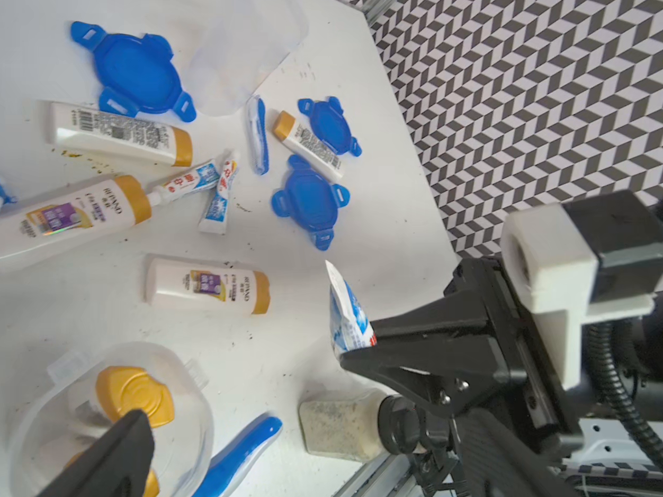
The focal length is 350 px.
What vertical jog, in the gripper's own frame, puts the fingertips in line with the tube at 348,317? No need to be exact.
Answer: down: 0.04 m
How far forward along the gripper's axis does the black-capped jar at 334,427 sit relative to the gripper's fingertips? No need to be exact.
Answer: 0.15 m
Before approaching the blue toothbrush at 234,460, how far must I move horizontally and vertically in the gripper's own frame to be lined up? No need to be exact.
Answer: left: 0.05 m; down: 0.23 m
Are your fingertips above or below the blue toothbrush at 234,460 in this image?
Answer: above
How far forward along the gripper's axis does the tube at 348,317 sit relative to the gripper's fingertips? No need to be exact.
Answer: 0.08 m
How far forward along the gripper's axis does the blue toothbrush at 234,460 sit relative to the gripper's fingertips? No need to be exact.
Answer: 0.13 m
